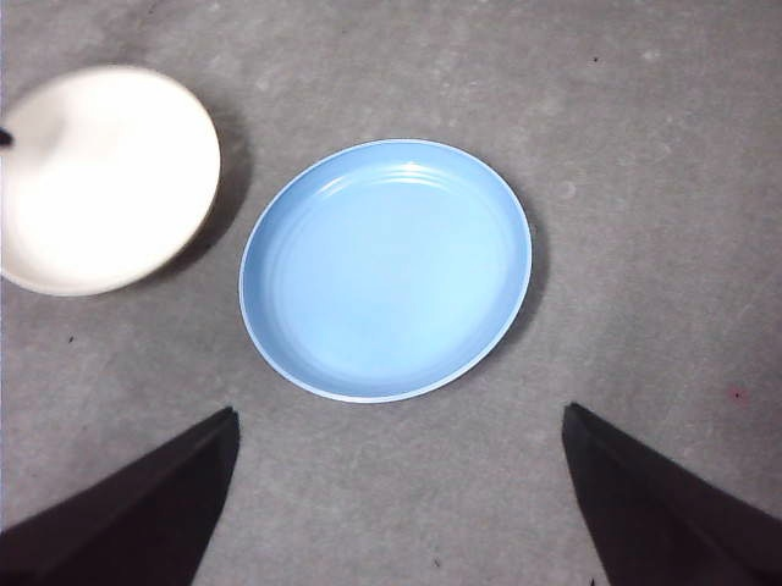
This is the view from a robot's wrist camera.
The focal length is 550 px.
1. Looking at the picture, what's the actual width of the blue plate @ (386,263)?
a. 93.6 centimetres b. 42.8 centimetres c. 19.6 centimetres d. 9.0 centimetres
c
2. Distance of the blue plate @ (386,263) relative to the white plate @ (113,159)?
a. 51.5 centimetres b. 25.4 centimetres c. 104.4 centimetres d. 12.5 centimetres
b
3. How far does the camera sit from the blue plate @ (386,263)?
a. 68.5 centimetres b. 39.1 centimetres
b
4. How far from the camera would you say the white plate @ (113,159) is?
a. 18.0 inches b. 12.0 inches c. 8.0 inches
a
